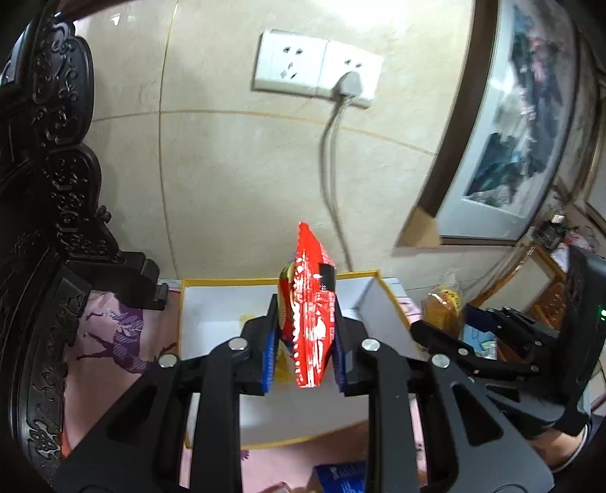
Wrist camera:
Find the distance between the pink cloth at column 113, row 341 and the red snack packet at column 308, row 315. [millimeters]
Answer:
It comes to 408 millimeters.
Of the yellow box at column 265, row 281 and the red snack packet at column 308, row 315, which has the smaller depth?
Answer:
The red snack packet.
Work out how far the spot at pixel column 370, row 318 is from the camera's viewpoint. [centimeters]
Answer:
It's 41.5 centimeters away.
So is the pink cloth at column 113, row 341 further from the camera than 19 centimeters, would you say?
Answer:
Yes
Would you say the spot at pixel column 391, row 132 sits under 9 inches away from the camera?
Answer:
No
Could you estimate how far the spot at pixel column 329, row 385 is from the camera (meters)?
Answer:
Depth: 0.311 meters.
